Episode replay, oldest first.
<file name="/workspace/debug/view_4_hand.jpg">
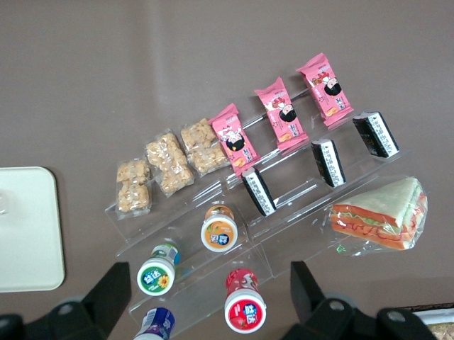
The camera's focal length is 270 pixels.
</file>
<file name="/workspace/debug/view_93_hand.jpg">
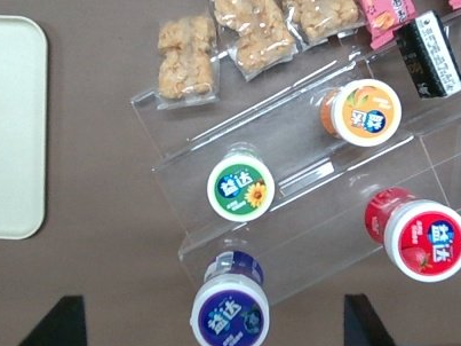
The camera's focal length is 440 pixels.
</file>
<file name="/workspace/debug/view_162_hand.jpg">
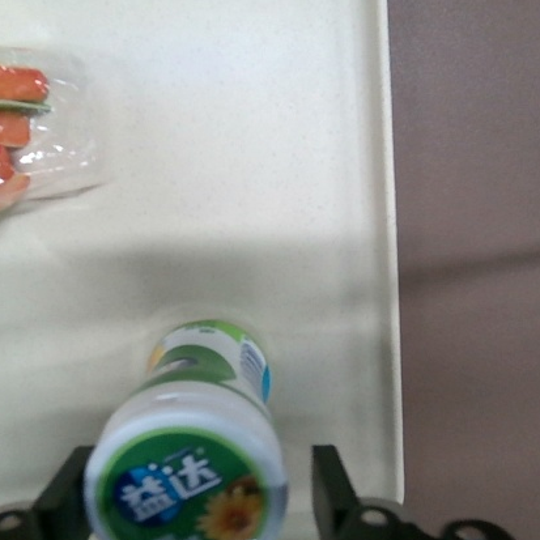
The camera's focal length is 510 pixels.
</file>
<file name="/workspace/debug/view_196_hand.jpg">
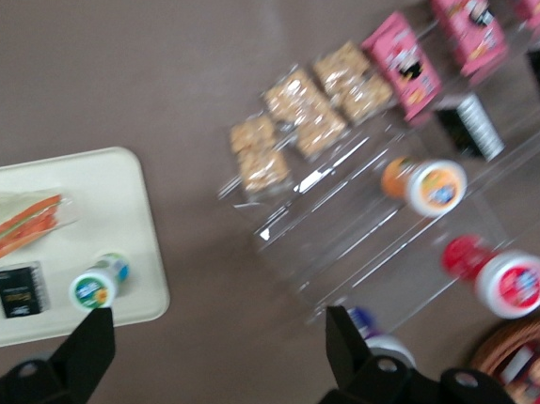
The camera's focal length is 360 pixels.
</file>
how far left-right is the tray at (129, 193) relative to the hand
left by 16.1 centimetres
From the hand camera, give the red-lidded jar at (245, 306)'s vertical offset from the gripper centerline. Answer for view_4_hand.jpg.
down by 15.1 centimetres
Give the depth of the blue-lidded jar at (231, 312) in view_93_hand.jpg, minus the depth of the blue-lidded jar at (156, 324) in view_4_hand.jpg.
-9.5 centimetres
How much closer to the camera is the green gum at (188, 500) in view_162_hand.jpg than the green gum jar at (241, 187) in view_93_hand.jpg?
23.1 centimetres
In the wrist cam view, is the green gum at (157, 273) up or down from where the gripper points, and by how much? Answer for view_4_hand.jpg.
down by 13.5 centimetres
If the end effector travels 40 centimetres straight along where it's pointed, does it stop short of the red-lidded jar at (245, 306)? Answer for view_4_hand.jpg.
no
